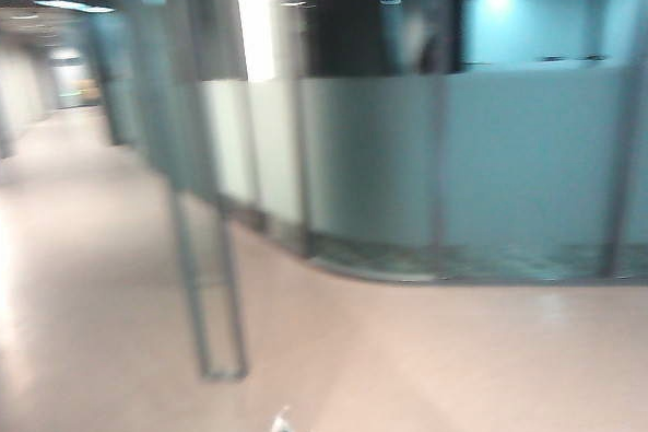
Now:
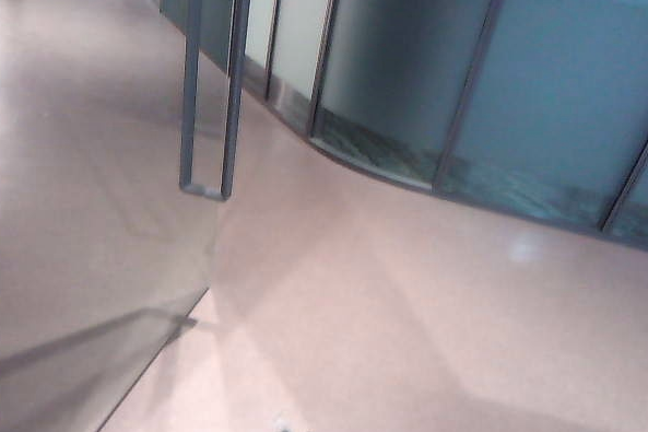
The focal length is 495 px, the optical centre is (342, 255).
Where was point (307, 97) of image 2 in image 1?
[297, 223]
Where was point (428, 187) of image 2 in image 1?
[431, 278]
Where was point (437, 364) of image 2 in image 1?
out of view
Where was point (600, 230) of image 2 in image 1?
[608, 276]
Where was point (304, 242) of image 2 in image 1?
[327, 374]
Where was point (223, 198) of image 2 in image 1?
[241, 374]
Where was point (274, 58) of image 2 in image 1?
[259, 194]
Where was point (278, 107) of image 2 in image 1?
[273, 236]
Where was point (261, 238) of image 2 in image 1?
[286, 382]
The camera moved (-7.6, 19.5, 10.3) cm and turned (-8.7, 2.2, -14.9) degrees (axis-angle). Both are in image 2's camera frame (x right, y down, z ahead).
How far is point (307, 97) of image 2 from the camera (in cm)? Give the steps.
Match in image 1: (297, 223)
Lens distortion: small
Corrected for the turn = (297, 223) rotated by (8.7, -2.2, 14.9) degrees = (297, 133)
Parallax in y = 133 - 97 = 36 px
Pixels from centre = 133 - 255 = -122 px
Depth = (focal length * move down - pixels from centre * move ahead) / parallax = (495 * 19.5 - (-122) * 10.3) / 36 = (9652.5 - (-1256.6)) / 36 = 10909.1 / 36 = 303.0 cm
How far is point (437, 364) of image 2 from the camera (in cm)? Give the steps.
Match in image 1: out of view, so can't triangulate
Depth: about 154.7 cm
